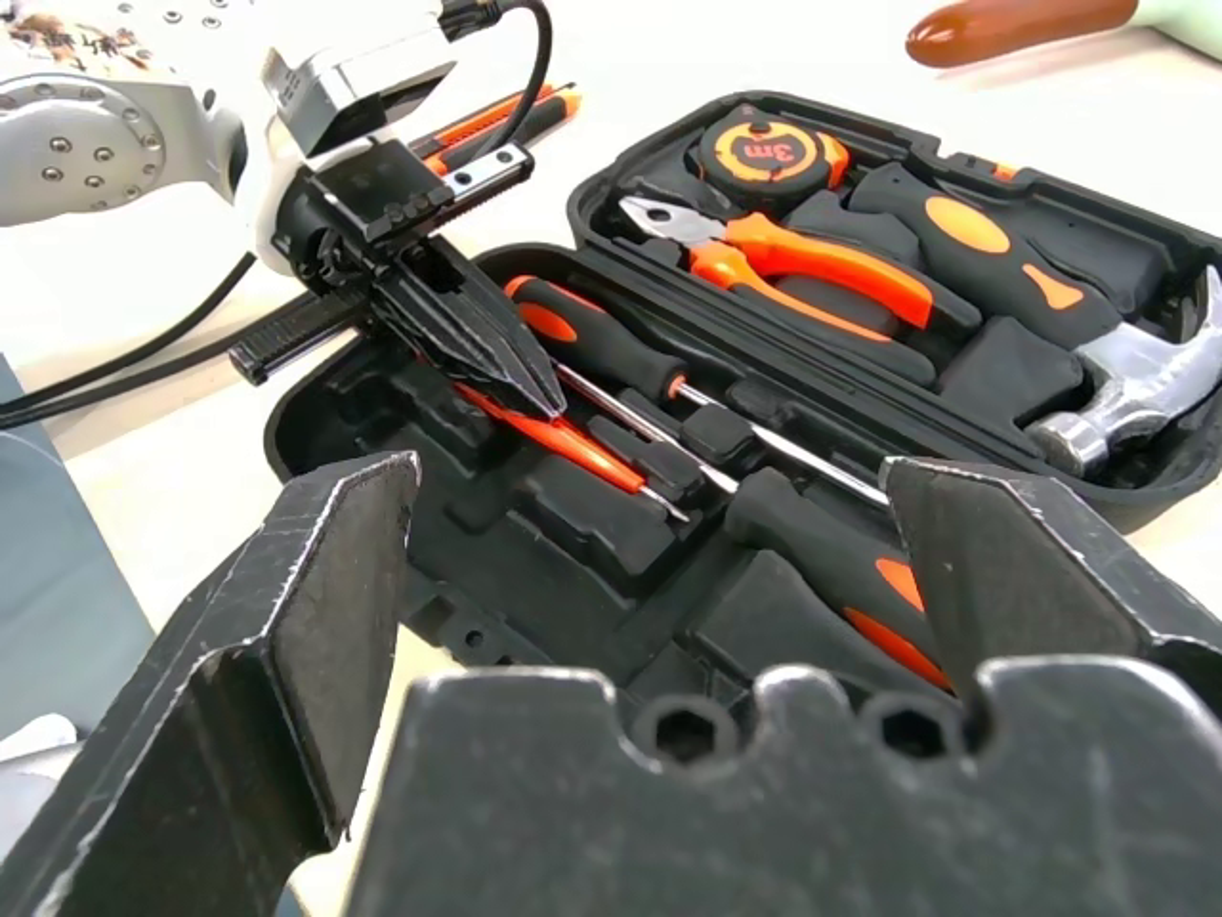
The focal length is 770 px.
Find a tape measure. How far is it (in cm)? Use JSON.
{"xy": [760, 157], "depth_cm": 33.2}
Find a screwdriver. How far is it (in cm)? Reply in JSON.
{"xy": [579, 333], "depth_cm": 27.7}
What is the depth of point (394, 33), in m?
0.21
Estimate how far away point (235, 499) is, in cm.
27.5
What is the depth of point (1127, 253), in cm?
28.1
